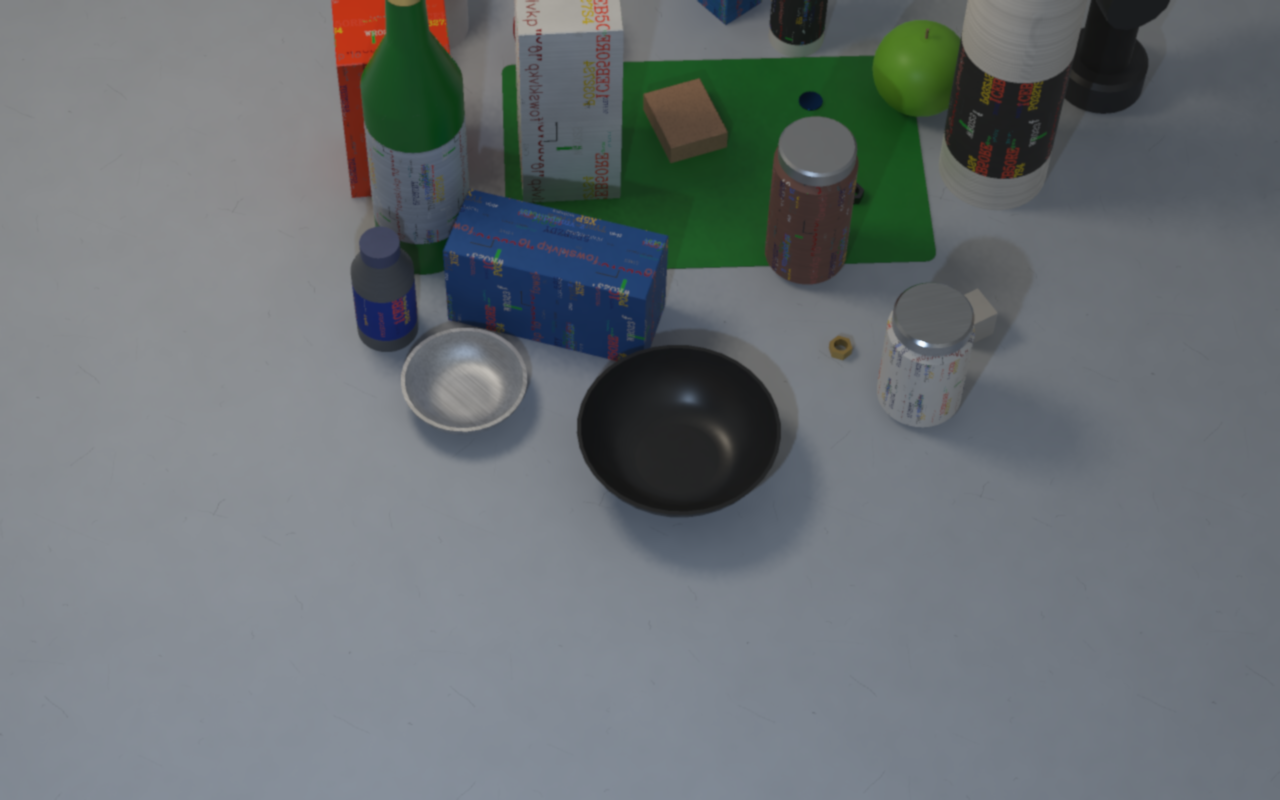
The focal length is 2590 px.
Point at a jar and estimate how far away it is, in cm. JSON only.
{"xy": [811, 200], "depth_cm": 195.5}
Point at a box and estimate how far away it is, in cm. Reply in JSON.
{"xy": [569, 98], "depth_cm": 198.9}
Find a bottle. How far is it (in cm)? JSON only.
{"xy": [384, 292], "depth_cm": 194.4}
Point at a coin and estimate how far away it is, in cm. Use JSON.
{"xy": [810, 101], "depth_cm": 215.5}
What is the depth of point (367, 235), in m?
1.934
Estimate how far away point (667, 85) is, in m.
2.164
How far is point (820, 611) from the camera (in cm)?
188.4
